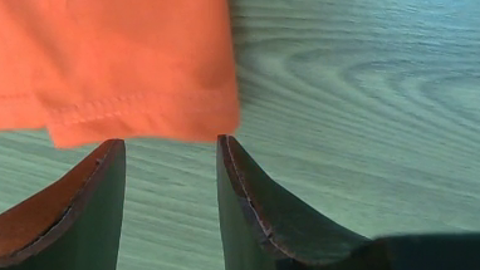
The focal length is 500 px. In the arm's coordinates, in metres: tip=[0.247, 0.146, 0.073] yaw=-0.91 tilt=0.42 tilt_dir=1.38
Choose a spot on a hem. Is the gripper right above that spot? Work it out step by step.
Hem: pixel (148, 116)
Spot straight below the gripper: (194, 98)
Gap right in the picture ≈ -0.018 m
Gap up in the picture ≈ -0.011 m
Picture right, in the arm's axes = (cos(yaw), sin(yaw)) = (cos(-0.91), sin(-0.91)) = (0.614, -0.790)
Picture up, in the arm's axes = (-sin(yaw), cos(yaw)) = (0.790, 0.614)
Move = gap right · picture right + gap up · picture up = -0.018 · (0.614, -0.790) + (-0.011) · (0.790, 0.614) = (-0.020, 0.007) m
Target = tip + move = (0.247, 0.146) + (-0.020, 0.007) = (0.227, 0.153) m
Distance to move = √((-0.020)² + 0.007²) = 0.021 m
Lined up (within 0.02 m)? 0.021 ≥ 0.02, so no
